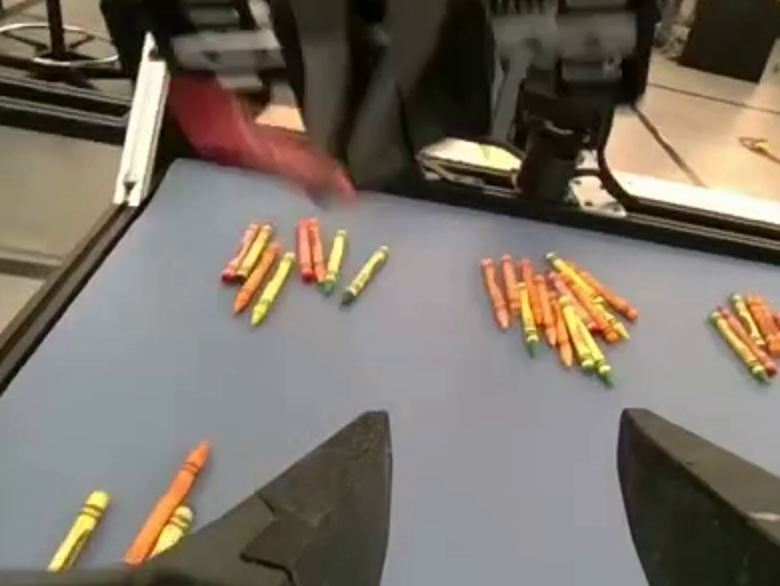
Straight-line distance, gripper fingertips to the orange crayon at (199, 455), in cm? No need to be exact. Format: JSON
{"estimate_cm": 27}
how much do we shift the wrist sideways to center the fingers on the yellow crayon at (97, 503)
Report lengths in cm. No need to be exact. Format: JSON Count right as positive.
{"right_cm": -17}
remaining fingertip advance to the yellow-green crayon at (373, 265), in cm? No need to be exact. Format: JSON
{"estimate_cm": 41}
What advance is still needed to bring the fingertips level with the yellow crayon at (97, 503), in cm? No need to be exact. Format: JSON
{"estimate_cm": 16}
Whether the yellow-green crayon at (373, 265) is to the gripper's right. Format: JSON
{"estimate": false}
